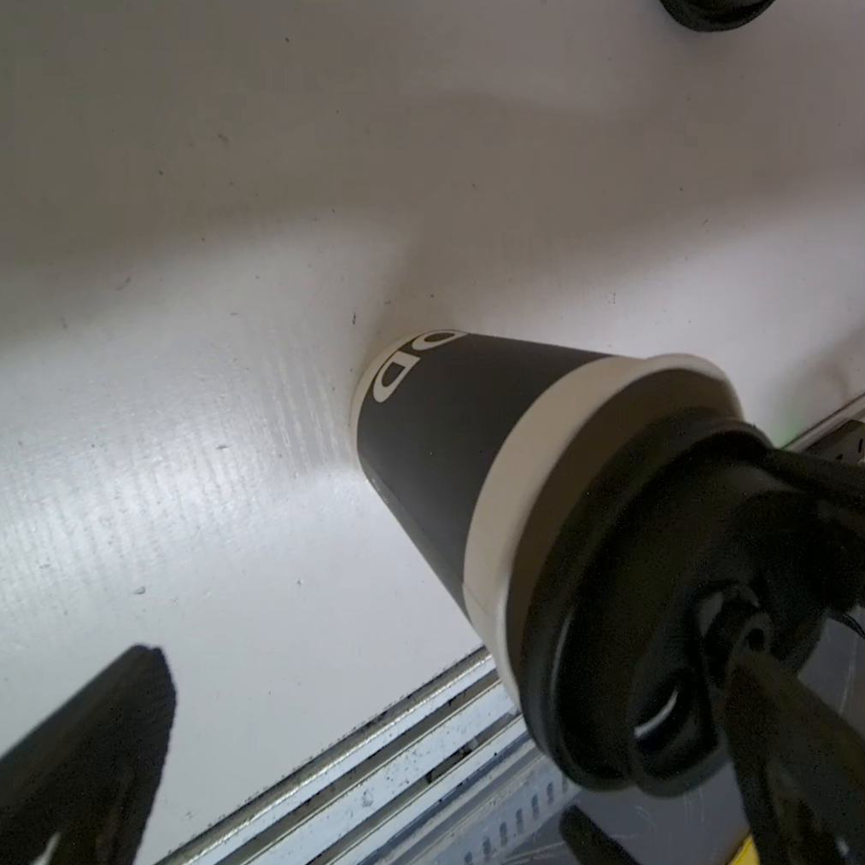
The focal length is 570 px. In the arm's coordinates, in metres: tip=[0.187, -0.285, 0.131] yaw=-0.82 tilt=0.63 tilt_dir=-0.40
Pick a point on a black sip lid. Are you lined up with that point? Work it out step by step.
Black sip lid: at (625, 603)
Where the gripper would land, going straight down: (242, 453)
Gap right in the picture ≈ 0.040 m
Gap up in the picture ≈ 0.003 m
Picture right, in the arm's axes = (cos(yaw), sin(yaw)) = (cos(-0.82), sin(-0.82)) = (0.682, -0.731)
Picture up, in the arm's axes = (-sin(yaw), cos(yaw)) = (0.731, 0.682)
Move = gap right · picture right + gap up · picture up = 0.040 · (0.682, -0.731) + 0.003 · (0.731, 0.682) = (0.029, -0.027) m
Goal = tip + move = (0.187, -0.285) + (0.029, -0.027) = (0.216, -0.312) m
Distance to move = √(0.029² + (-0.027)²) = 0.040 m
Lined up (within 0.02 m)? 0.040 ≥ 0.02, so no
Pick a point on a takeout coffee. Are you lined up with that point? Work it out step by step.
Takeout coffee: at (457, 470)
Where the gripper would land, going straight down: (242, 453)
Gap right in the picture ≈ 0.034 m
Gap up in the picture ≈ 0.012 m, ignoring height (the point only appears below the landing spot because of the viewpoint)
Picture right, in the arm's axes = (cos(yaw), sin(yaw)) = (cos(-0.82), sin(-0.82)) = (0.682, -0.731)
Picture up, in the arm's axes = (-sin(yaw), cos(yaw)) = (0.731, 0.682)
Move = gap right · picture right + gap up · picture up = 0.034 · (0.682, -0.731) + 0.012 · (0.731, 0.682) = (0.032, -0.017) m
Goal = tip + move = (0.187, -0.285) + (0.032, -0.017) = (0.219, -0.302) m
Distance to move = √(0.032² + (-0.017)²) = 0.036 m
Lined up (within 0.02 m)? 0.036 ≥ 0.02, so no
